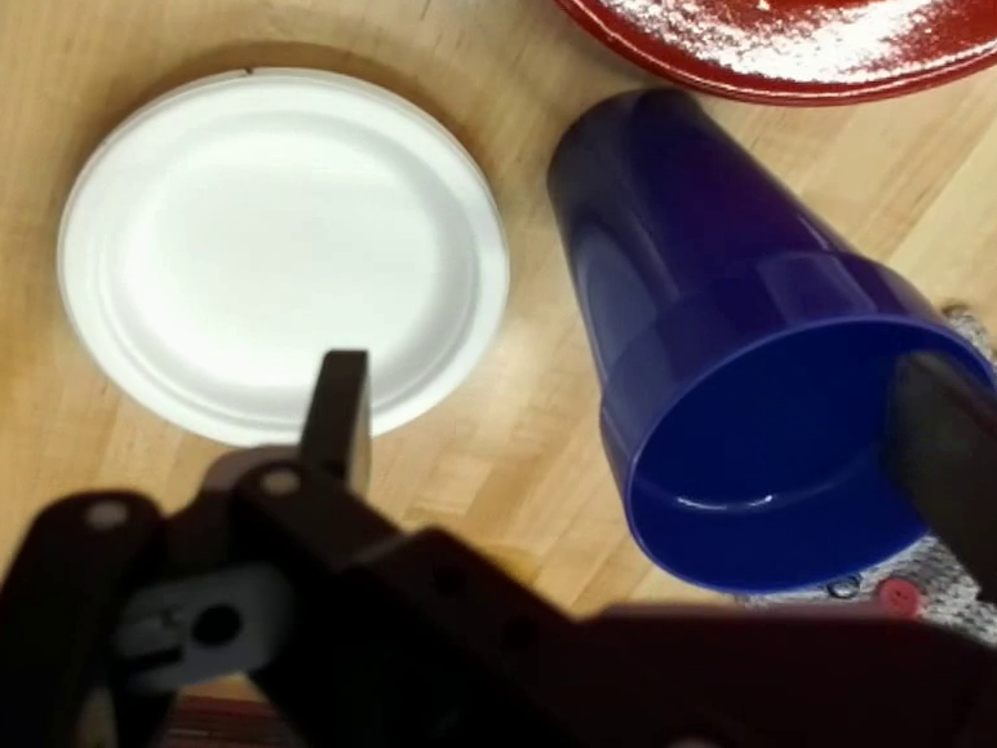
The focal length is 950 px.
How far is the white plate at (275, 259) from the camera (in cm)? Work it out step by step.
Real size: about 15.2 cm
Edges: (57, 277), (503, 234)
Size in the image = sqrt((503 - 57)^2 + (277 - 234)^2) = 448 px
Depth = focal length * real size / size in the image = 950 * 15.2 / 448 = 32.2 cm
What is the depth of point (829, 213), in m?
0.361
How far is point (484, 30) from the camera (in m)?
0.306
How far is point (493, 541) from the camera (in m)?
0.446
